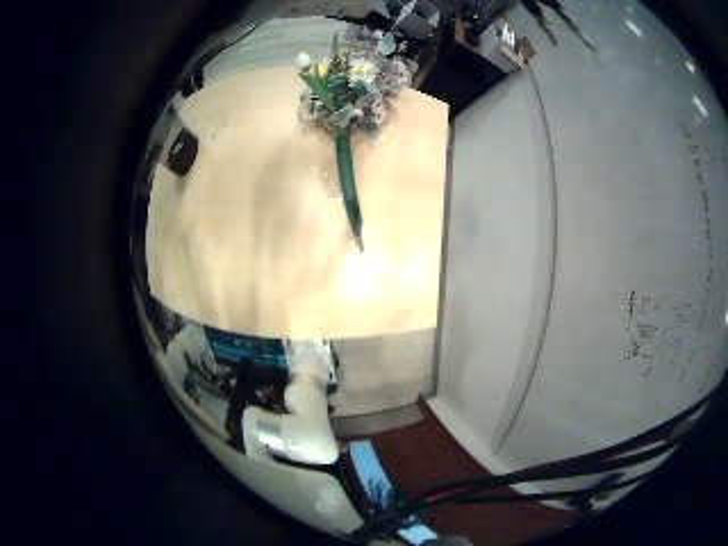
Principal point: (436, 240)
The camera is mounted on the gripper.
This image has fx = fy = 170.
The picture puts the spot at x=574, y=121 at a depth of 49.5 centimetres.
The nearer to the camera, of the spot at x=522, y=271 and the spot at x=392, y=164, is the spot at x=392, y=164.
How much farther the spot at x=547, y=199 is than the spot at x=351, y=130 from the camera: 27.5 centimetres.
